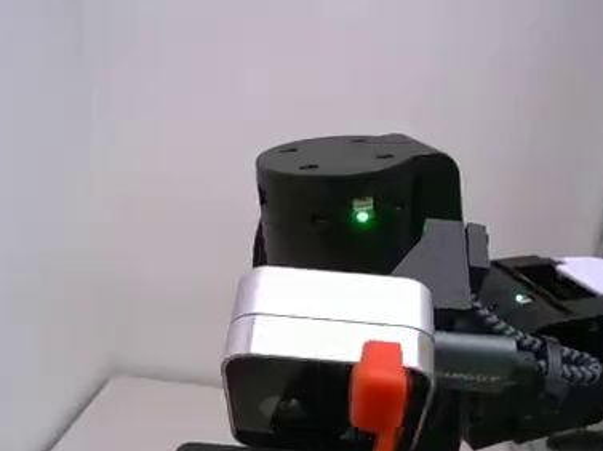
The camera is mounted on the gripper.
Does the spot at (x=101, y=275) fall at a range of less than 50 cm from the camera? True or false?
false
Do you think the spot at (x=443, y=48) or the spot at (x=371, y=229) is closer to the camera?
When the spot at (x=443, y=48) and the spot at (x=371, y=229) are compared by distance to the camera, the closer is the spot at (x=371, y=229).
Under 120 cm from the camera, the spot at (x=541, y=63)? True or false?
true
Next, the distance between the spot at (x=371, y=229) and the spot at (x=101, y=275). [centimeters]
The distance from the spot at (x=371, y=229) to the spot at (x=101, y=275) is 91.4 cm.
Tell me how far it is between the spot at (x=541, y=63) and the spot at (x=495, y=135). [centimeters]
distance from the spot at (x=541, y=63) to the spot at (x=495, y=135) is roughly 11.1 cm
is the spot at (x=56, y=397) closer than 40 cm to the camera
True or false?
false
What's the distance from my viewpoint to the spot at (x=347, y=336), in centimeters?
In camera coordinates, the spot at (x=347, y=336) has a depth of 12.4 cm.
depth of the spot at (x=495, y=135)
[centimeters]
The depth of the spot at (x=495, y=135) is 87.1 cm.
